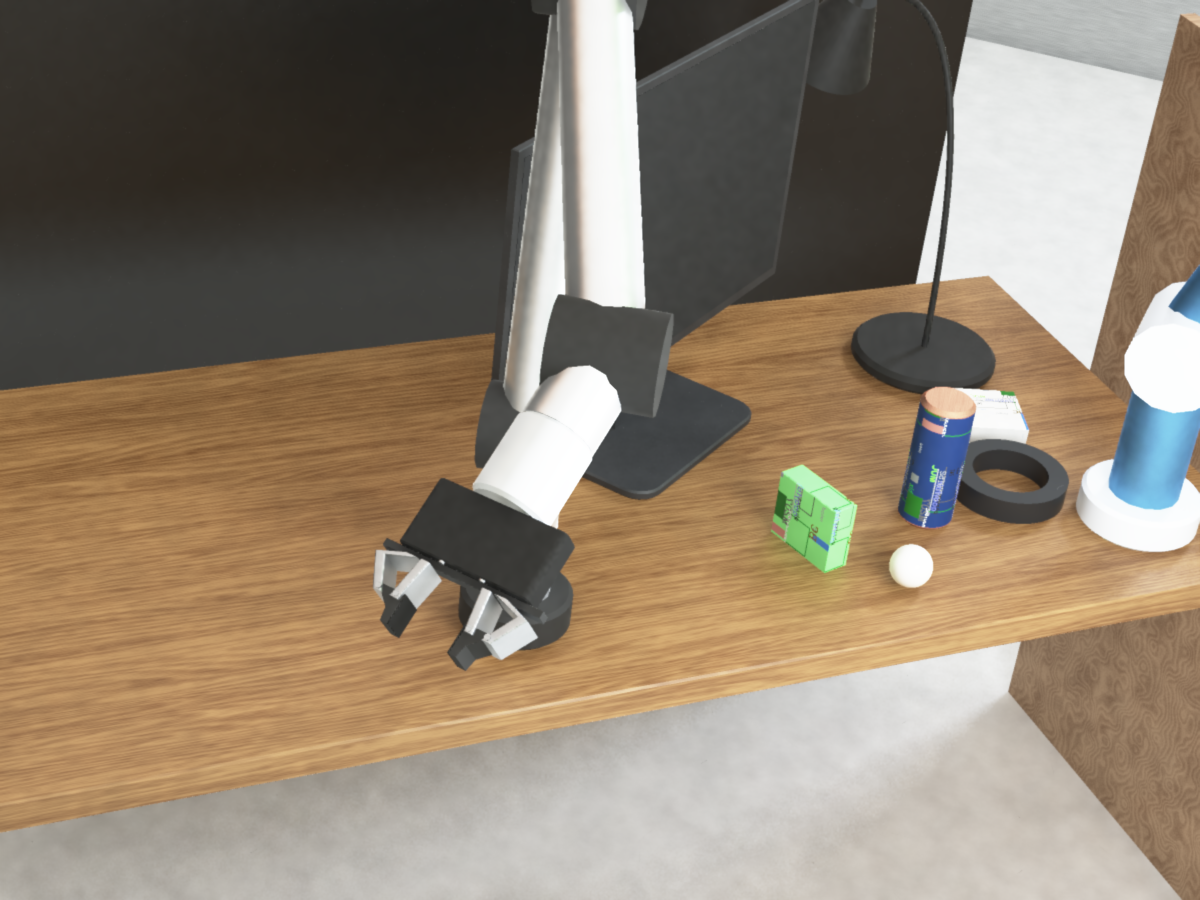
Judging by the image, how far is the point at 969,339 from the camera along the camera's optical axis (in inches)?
97.42

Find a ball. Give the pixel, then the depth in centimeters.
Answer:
(911, 566), 207.7 centimeters

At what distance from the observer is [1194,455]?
2.639m

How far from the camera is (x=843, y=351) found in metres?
2.461

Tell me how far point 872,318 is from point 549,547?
1.038 meters

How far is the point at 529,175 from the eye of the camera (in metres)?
1.906

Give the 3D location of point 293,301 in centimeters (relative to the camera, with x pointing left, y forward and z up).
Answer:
(33.7, 249.1, 16.3)

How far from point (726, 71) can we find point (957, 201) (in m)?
2.289

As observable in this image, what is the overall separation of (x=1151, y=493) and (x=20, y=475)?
1072 millimetres

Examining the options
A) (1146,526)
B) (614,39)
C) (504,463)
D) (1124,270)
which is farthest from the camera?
(1124,270)

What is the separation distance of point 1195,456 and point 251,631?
3.991ft

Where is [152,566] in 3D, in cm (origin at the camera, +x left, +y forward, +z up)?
(39.7, 201.2, -10.3)

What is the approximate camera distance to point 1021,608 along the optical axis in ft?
6.866

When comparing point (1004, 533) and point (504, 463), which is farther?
point (1004, 533)

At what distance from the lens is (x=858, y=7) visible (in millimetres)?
2350

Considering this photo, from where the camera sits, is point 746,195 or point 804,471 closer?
point 804,471

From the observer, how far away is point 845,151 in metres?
2.671

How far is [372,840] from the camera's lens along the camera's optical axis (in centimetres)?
272.0
